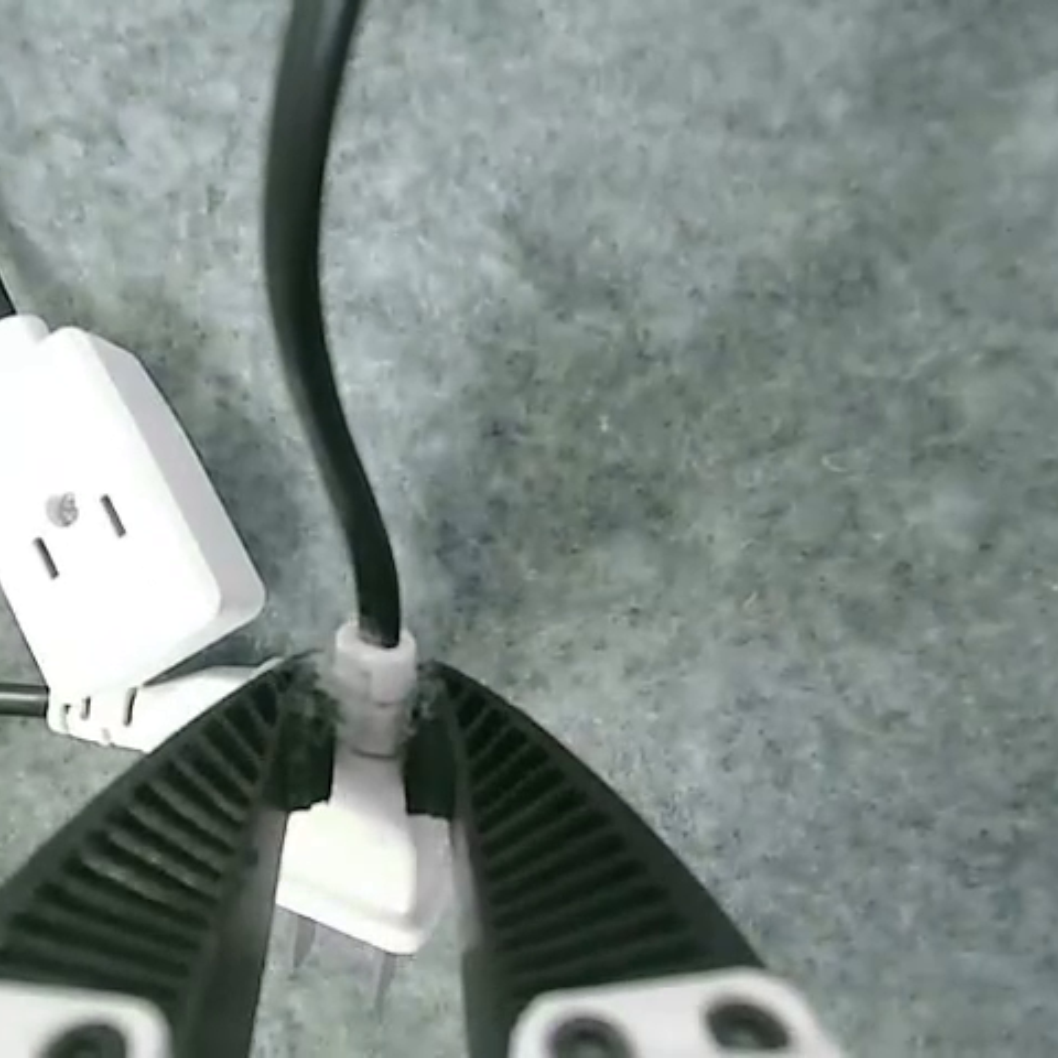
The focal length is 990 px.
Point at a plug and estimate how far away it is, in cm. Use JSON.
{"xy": [111, 541], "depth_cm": 14.0}
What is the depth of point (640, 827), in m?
0.097
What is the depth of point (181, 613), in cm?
13.8
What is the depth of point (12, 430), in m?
0.145
